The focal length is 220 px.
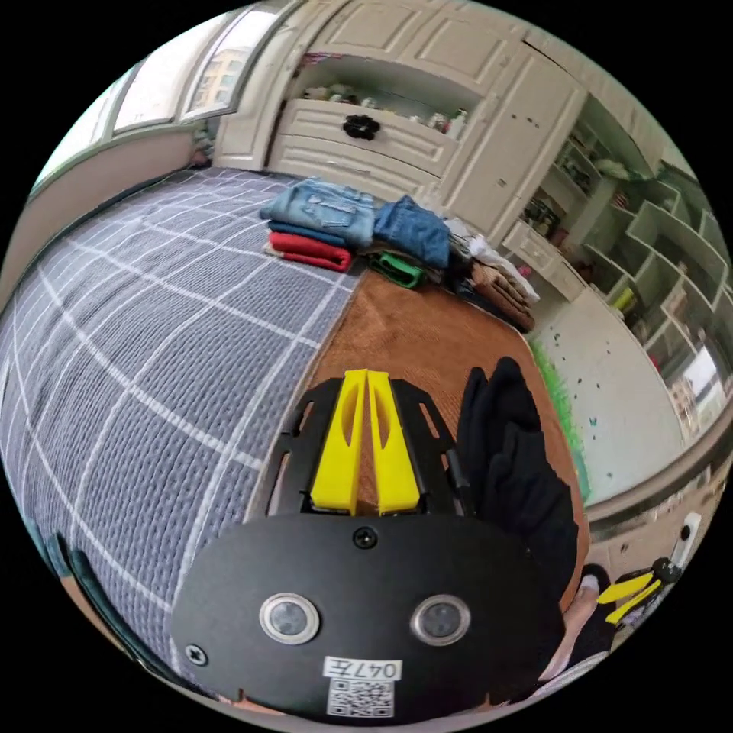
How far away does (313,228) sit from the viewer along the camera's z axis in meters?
0.68

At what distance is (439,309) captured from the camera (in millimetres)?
836

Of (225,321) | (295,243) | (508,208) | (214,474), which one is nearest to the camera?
(214,474)

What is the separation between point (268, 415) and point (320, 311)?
1.129ft

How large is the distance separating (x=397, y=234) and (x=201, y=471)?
37.61 inches

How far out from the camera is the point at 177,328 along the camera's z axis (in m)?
0.38

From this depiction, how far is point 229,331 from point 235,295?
0.15 m

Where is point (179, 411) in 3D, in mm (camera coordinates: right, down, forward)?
(-337, 71, 290)

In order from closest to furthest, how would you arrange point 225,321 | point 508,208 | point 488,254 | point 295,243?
1. point 225,321
2. point 295,243
3. point 488,254
4. point 508,208

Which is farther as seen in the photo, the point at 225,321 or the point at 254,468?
the point at 225,321

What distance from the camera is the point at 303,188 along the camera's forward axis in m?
0.72

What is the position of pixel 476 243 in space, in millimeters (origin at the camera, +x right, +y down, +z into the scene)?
(578, -693, 955)

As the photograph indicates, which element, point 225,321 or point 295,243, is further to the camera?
point 295,243

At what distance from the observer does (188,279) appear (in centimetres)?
49.6

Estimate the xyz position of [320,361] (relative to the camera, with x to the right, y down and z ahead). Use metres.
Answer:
(-0.109, -0.023, 0.476)

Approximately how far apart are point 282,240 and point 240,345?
19.07 inches

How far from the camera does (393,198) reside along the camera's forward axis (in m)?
1.50

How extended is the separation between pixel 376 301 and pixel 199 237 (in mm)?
814

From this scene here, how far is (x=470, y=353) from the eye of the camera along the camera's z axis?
73.5 cm

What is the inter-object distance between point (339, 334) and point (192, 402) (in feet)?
1.24

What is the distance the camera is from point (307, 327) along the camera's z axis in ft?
1.76

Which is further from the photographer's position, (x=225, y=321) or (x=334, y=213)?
(x=334, y=213)

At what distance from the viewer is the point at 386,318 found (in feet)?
2.20
